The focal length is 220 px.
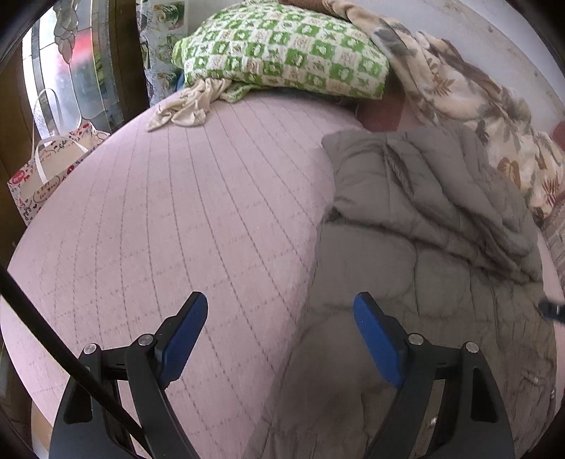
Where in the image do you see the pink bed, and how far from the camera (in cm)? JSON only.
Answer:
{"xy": [177, 219], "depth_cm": 21.8}

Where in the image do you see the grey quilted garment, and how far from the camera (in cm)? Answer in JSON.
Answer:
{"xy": [424, 247], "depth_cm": 19.5}

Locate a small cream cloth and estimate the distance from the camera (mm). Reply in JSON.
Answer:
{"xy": [183, 106], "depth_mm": 380}

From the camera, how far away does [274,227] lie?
22.6 cm

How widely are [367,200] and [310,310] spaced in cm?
11.6

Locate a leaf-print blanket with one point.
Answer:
(476, 106)

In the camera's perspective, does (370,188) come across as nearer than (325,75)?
Yes

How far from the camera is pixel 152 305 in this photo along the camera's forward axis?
15.8 cm

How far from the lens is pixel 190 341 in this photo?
0.273ft

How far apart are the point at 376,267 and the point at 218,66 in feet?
1.707

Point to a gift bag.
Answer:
[46,177]

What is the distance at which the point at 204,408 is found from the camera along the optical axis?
11.5cm

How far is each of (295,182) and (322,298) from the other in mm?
167

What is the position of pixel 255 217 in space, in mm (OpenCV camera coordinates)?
(-27, -20, 232)

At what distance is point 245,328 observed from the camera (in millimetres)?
160

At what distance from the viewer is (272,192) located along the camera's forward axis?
0.259 meters

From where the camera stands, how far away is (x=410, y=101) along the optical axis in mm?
364

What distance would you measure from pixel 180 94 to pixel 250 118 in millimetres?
234

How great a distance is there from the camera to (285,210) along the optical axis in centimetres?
24.3

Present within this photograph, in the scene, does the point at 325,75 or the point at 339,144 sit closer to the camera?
the point at 339,144

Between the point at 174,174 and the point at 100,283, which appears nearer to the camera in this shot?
the point at 100,283

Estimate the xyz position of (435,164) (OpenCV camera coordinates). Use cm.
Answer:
(17.3, -8.1, 18.8)

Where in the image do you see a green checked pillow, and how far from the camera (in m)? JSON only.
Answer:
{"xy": [283, 53], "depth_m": 0.327}
